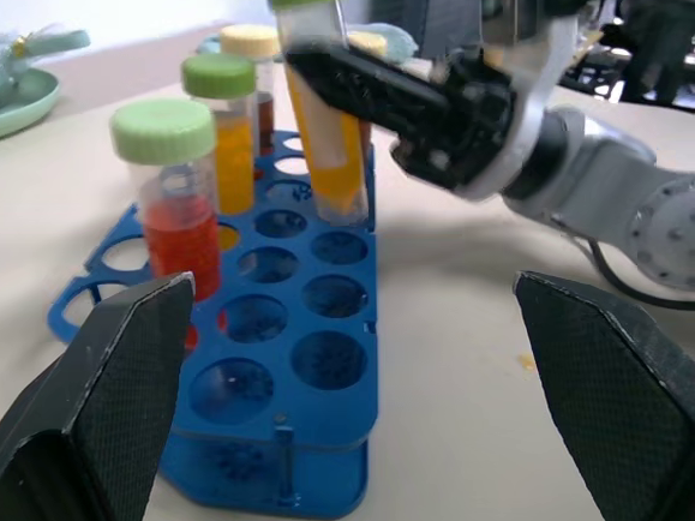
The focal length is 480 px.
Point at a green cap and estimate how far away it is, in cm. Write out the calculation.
Pixel: (165, 131)
Opposite edges: (111, 132), (215, 132)
Size in the image = 215 - 111 = 104 px
True size: about 3.5 cm
Depth = focal length * true size / size in the image = 480 * 3.5 / 104 = 16.2 cm
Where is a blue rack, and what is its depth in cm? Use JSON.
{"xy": [277, 411], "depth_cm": 15.3}
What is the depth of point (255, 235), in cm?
23.7
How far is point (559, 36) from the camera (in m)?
0.198
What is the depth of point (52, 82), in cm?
49.8
